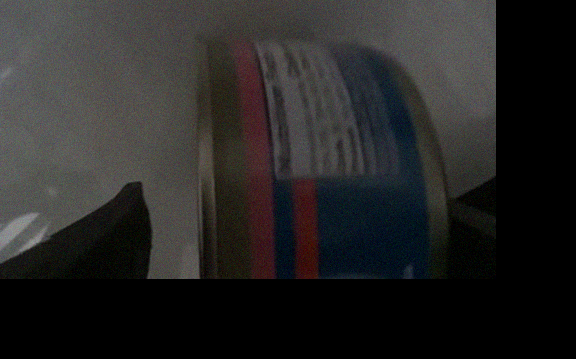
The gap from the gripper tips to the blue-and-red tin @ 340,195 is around 3.5 centimeters.
